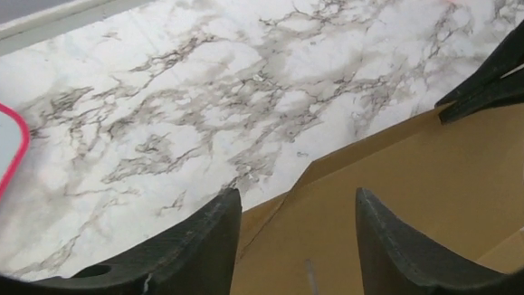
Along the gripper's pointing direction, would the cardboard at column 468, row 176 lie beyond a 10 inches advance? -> nope
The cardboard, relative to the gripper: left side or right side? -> right
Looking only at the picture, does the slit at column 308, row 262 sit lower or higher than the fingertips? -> lower
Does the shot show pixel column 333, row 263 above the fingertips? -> nope
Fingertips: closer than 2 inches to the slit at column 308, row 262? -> nope
